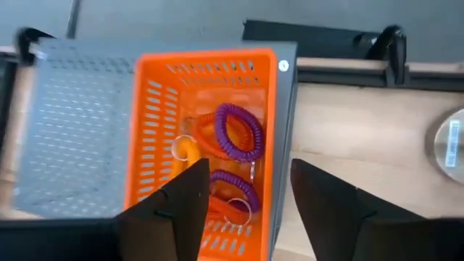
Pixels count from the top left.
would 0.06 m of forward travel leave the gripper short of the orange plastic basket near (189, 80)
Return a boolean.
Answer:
True
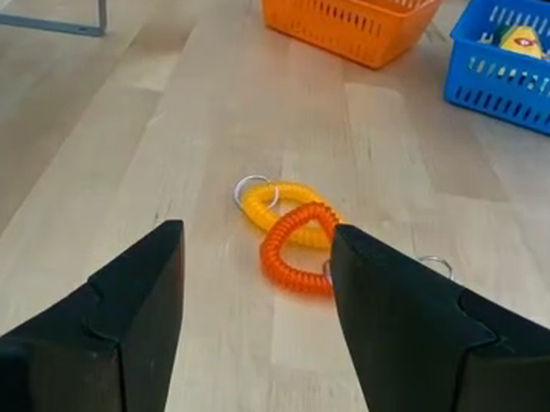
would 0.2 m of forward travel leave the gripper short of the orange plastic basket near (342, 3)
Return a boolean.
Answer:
True
